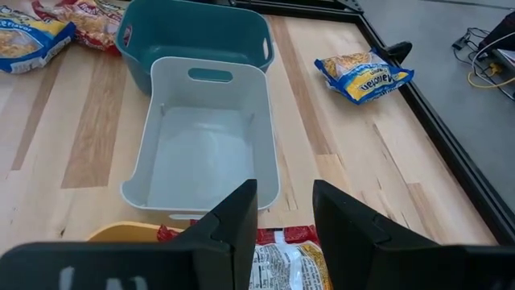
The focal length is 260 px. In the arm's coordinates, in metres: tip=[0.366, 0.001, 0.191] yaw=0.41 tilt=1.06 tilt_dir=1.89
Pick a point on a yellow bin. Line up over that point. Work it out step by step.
Yellow bin: pixel (124, 230)
Going straight down, the gripper lands at: (257, 253)
Gap right in the picture ~ -0.099 m
Gap up in the picture ~ 0.021 m
Picture right, in the arm's axes = (cos(yaw), sin(yaw)) = (cos(0.41), sin(0.41)) = (0.917, 0.399)
Picture up, in the arm's axes = (-sin(yaw), cos(yaw)) = (-0.399, 0.917)
Move = gap right * picture right + gap up * picture up = -0.099 * (0.917, 0.399) + 0.021 * (-0.399, 0.917) = (-0.099, -0.020) m
Target = tip + move = (0.366, 0.001) + (-0.099, -0.020) = (0.267, -0.019) m
Length of the move = sqrt((-0.099)**2 + (-0.020)**2) = 0.101 m
Lined up to begin with (within 0.02 m)? 0.101 >= 0.02, so no
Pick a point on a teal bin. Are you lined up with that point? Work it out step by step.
Teal bin: pixel (169, 27)
Going straight down, the gripper lands at: (257, 253)
Gap right in the picture ~ -0.142 m
Gap up in the picture ~ 0.354 m
Picture right, in the arm's axes = (cos(yaw), sin(yaw)) = (cos(0.41), sin(0.41)) = (0.917, 0.399)
Picture up, in the arm's axes = (-sin(yaw), cos(yaw)) = (-0.399, 0.917)
Move = gap right * picture right + gap up * picture up = -0.142 * (0.917, 0.399) + 0.354 * (-0.399, 0.917) = (-0.271, 0.268) m
Target = tip + move = (0.366, 0.001) + (-0.271, 0.268) = (0.095, 0.269) m
Length of the move = sqrt((-0.271)**2 + 0.268**2) = 0.381 m
Lined up (within 0.02 m)? 0.381 >= 0.02, so no
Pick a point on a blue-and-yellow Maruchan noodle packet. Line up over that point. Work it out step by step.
Blue-and-yellow Maruchan noodle packet: pixel (360, 76)
Going straight down, the gripper lands at: (257, 253)
Gap right in the picture ~ 0.176 m
Gap up in the picture ~ 0.310 m
Picture right, in the arm's axes = (cos(yaw), sin(yaw)) = (cos(0.41), sin(0.41)) = (0.917, 0.399)
Picture up, in the arm's axes = (-sin(yaw), cos(yaw)) = (-0.399, 0.917)
Move = gap right * picture right + gap up * picture up = 0.176 * (0.917, 0.399) + 0.310 * (-0.399, 0.917) = (0.038, 0.354) m
Target = tip + move = (0.366, 0.001) + (0.038, 0.354) = (0.404, 0.355) m
Length of the move = sqrt(0.038**2 + 0.354**2) = 0.356 m
Lined up to begin with (within 0.02 m)? 0.356 >= 0.02, so no
